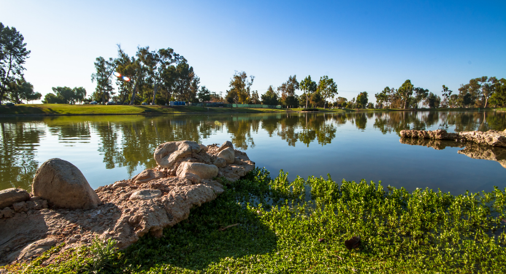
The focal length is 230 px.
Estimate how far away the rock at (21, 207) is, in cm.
476.2
